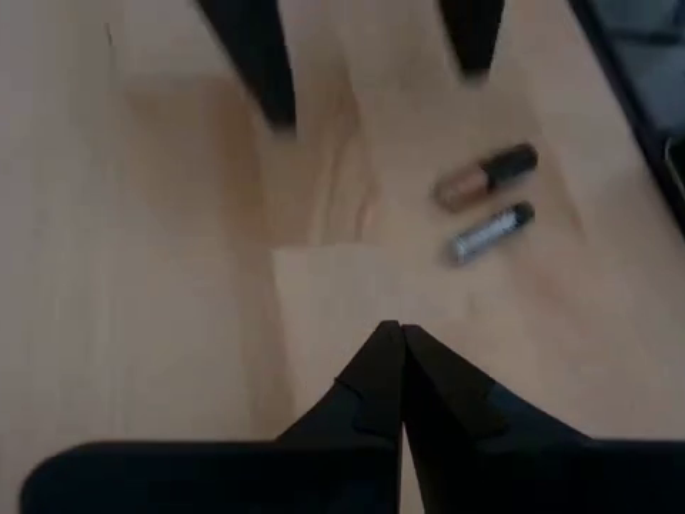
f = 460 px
Seen from the camera, point 4,146 lies at a depth of 158 millimetres.
Of point 642,147 and point 127,389, the one with the larger depth is point 642,147.
Point 642,147 and point 49,321 are 270 millimetres apart.
